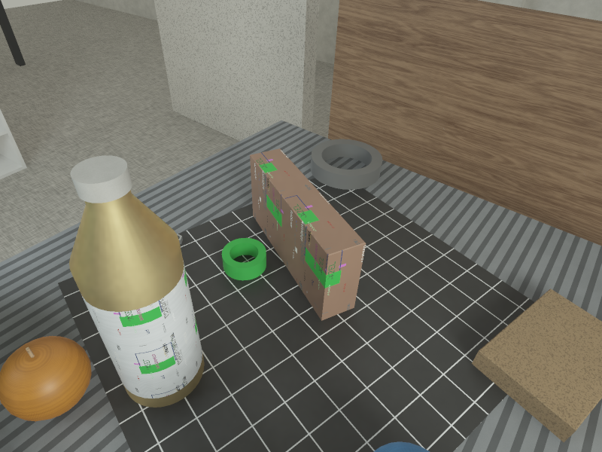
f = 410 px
Which is the closer of the two, the box at (548, 362) or the bottle at (135, 286)?
=> The bottle.
What's the distance between the surface at (255, 67) and the surface at (120, 205)?
=> 1578 mm.
How much more depth does the surface at (255, 67) have than the surface at (120, 205)?
=> 1442 mm.
Which is farther from the spot the photo was taken from, the surface at (409, 365) or the surface at (65, 383)?
=> The surface at (409, 365).
Estimate depth: the surface at (84, 335).
=> 391 mm.
Distance of the surface at (213, 197) from the lens?
=> 570 mm.
the depth at the surface at (77, 389)?
=> 320 mm.
